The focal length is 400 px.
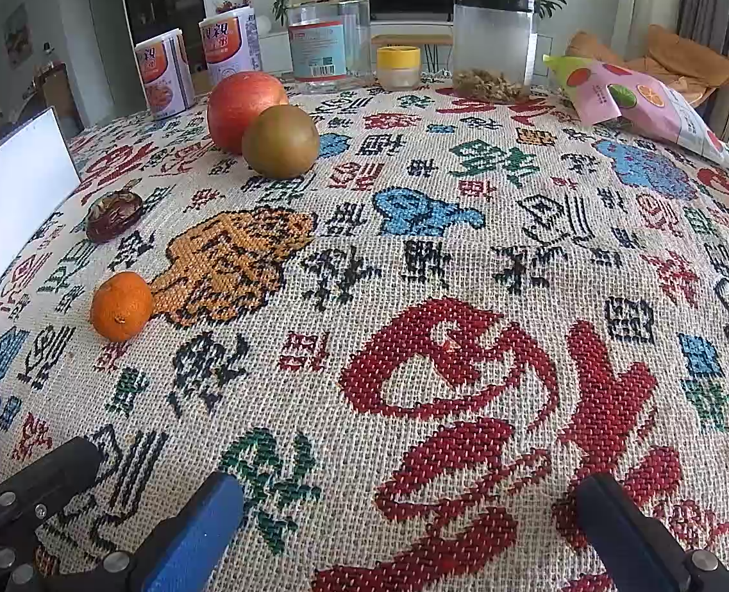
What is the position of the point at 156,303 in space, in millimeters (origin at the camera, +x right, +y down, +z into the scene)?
(-102, 0, 175)

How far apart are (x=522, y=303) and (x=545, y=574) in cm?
10.3

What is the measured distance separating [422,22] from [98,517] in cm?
283.0

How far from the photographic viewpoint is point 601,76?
28.6 cm

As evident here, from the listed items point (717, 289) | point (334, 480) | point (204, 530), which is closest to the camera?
point (204, 530)

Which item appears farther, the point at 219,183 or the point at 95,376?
the point at 219,183

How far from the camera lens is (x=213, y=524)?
0.270 ft

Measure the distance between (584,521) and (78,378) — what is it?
0.210 metres

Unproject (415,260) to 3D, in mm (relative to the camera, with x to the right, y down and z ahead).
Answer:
(21, -15, 166)

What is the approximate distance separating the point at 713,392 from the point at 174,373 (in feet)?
0.720

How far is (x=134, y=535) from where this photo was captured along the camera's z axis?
97 mm

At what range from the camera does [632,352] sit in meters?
0.129

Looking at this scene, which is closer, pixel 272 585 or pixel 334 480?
pixel 272 585

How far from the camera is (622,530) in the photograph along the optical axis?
0.064m

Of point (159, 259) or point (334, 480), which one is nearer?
point (334, 480)

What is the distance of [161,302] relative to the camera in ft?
0.573

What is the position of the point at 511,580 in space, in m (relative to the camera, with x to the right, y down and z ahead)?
(0.038, 0.075, 0.080)

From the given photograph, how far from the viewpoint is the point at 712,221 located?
191mm

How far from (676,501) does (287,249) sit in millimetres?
192

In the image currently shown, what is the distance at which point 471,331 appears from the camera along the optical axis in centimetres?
14.4

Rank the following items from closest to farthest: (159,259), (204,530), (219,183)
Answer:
(204,530), (159,259), (219,183)

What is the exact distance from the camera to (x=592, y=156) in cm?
25.3

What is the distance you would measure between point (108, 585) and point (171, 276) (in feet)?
0.528
